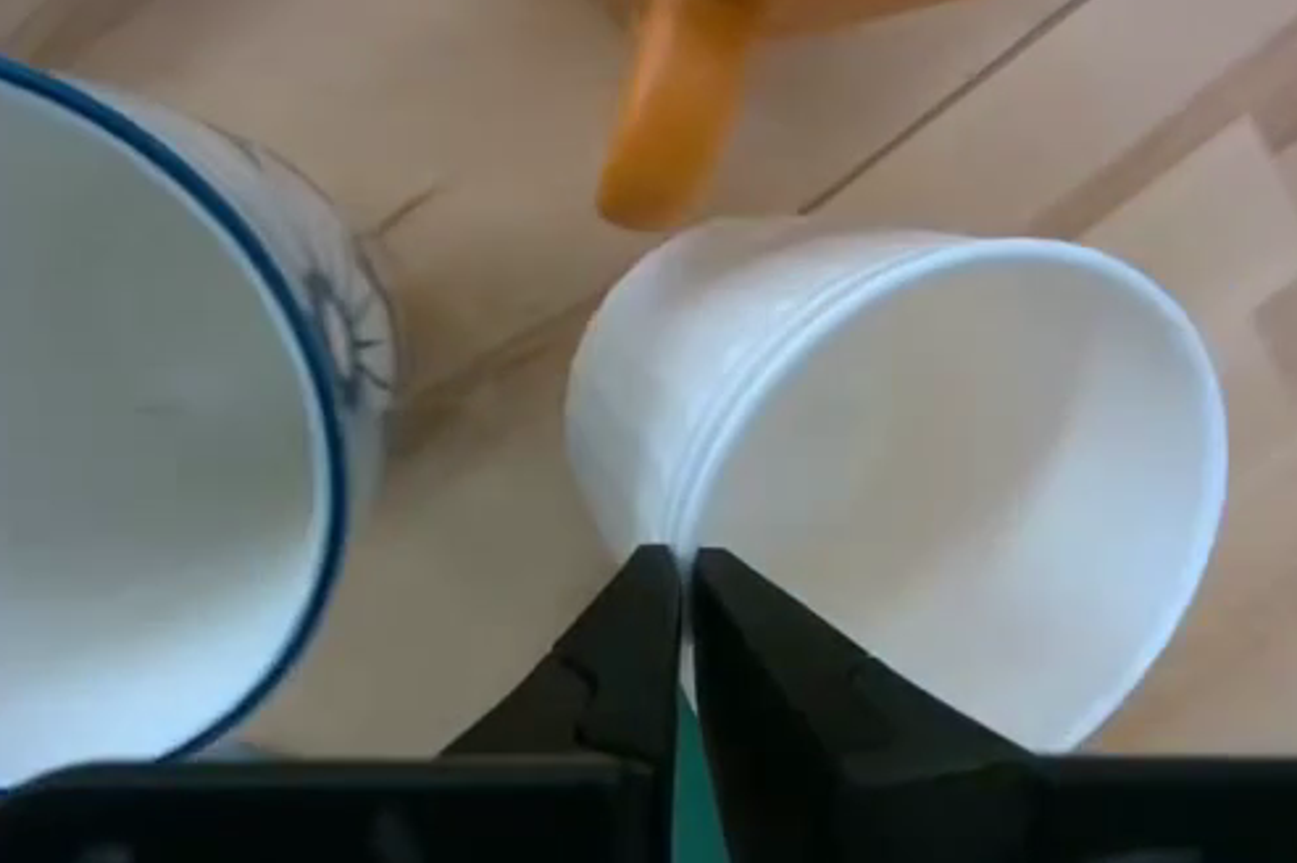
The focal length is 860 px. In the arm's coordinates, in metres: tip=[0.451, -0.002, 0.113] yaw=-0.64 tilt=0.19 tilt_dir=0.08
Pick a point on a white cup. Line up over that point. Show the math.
White cup: at (903, 411)
Where the gripper would land: (651, 527)
Error right in the picture ≈ 0.058 m
Error up in the picture ≈ 0.009 m
Picture right, in the arm's axes = (cos(yaw), sin(yaw)) = (cos(-0.64), sin(-0.64)) = (0.802, -0.597)
Picture up, in the arm's axes = (-sin(yaw), cos(yaw)) = (0.597, 0.802)
Move = error right * picture right + error up * picture up = 0.058 * (0.802, -0.597) + 0.009 * (0.597, 0.802) = (0.052, -0.027) m
Target = tip + move = (0.451, -0.002) + (0.052, -0.027) = (0.503, -0.029) m
Distance to move = sqrt(0.052^2 + (-0.027)^2) = 0.059 m
Lined up before moving (within 0.02 m)? 0.059 >= 0.02, so no
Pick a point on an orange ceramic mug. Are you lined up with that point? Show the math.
Orange ceramic mug: at (711, 1)
Where the gripper would land: (651, 527)
Error right in the picture ≈ 0.004 m
Error up in the picture ≈ 0.070 m
Picture right, in the arm's axes = (cos(yaw), sin(yaw)) = (cos(-0.64), sin(-0.64)) = (0.802, -0.597)
Picture up, in the arm's axes = (-sin(yaw), cos(yaw)) = (0.597, 0.802)
Move = error right * picture right + error up * picture up = 0.004 * (0.802, -0.597) + 0.070 * (0.597, 0.802) = (0.045, 0.054) m
Target = tip + move = (0.451, -0.002) + (0.045, 0.054) = (0.496, 0.052) m
Distance to move = sqrt(0.045^2 + 0.054^2) = 0.070 m
Lined up (within 0.02 m)? 0.070 >= 0.02, so no
